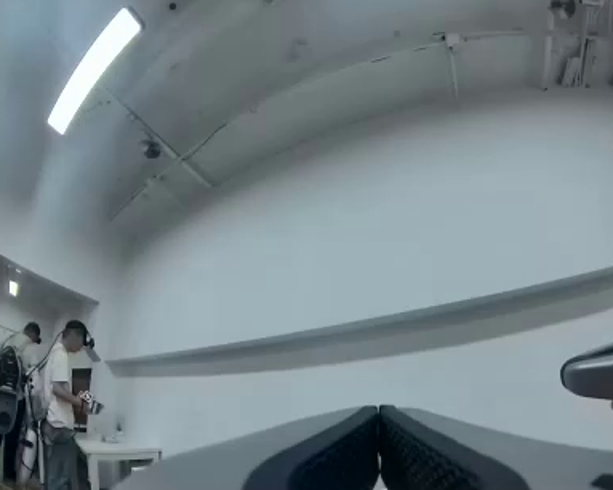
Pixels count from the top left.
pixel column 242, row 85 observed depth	1848 mm.
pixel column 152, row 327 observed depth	1891 mm.
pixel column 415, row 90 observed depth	1571 mm.
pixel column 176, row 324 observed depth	1708 mm.
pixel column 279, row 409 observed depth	1129 mm.
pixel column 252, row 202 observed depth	1943 mm.
